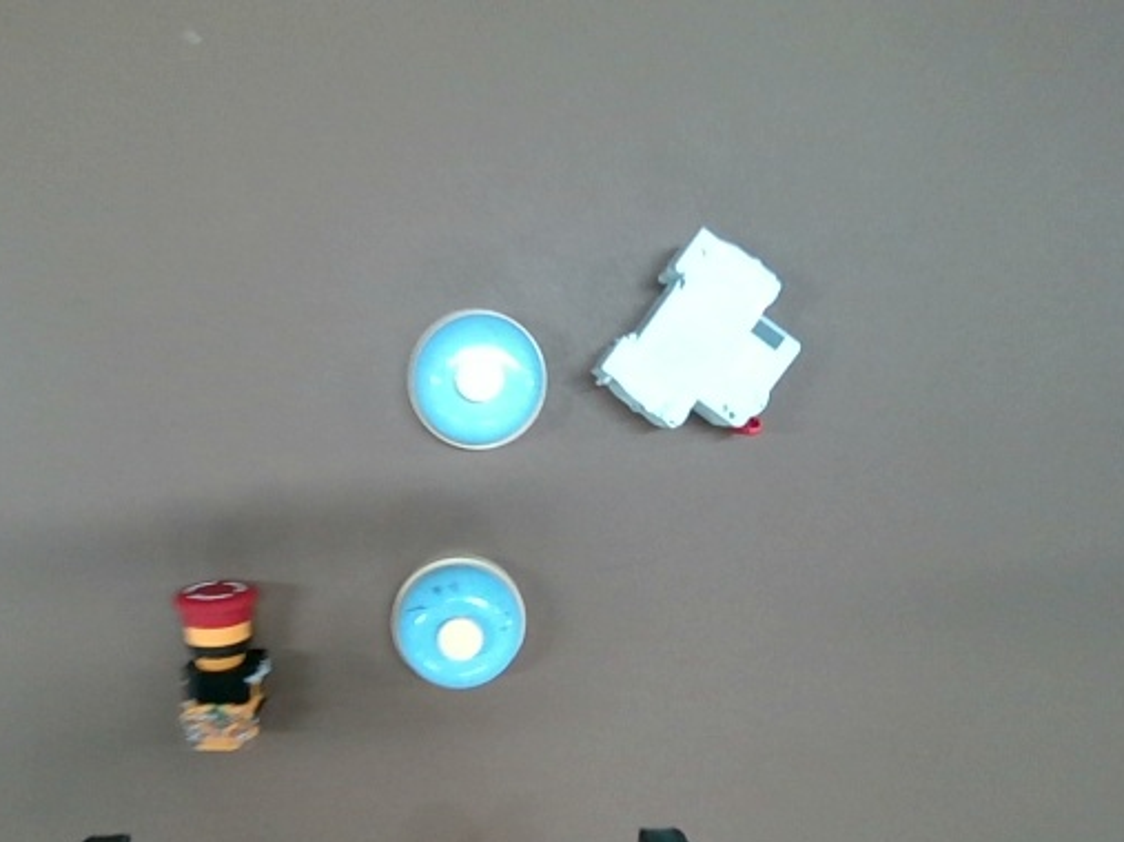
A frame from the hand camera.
Question: Depth of the white breaker at (706,353) from the viewer?
Answer: 37.1 centimeters

Question: Can you estimate how wide the white breaker at (706,353) actually is?
Answer: 6.2 centimeters

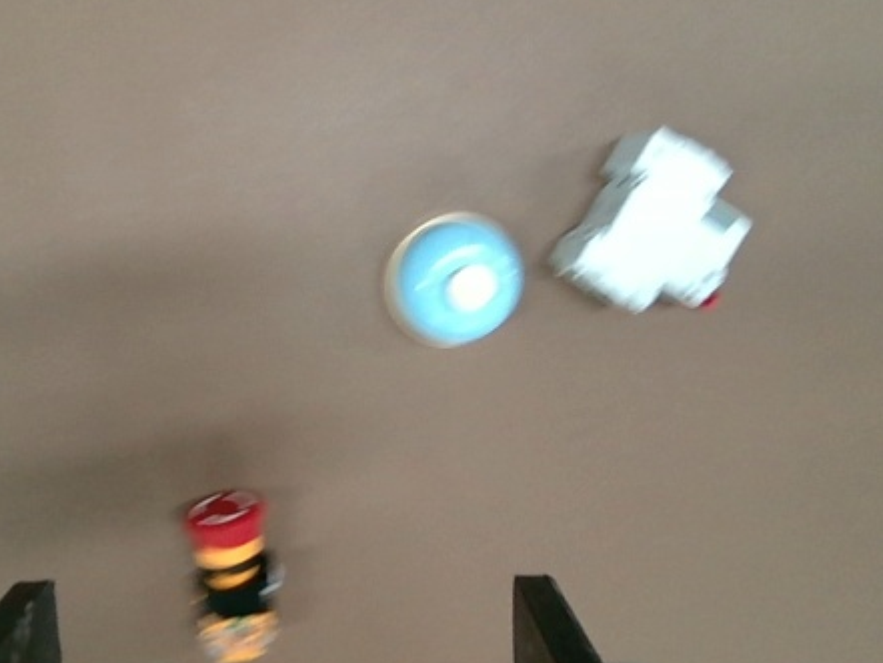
Question: Depth of the white breaker at (655,237) from the viewer?
Answer: 36.3 centimeters

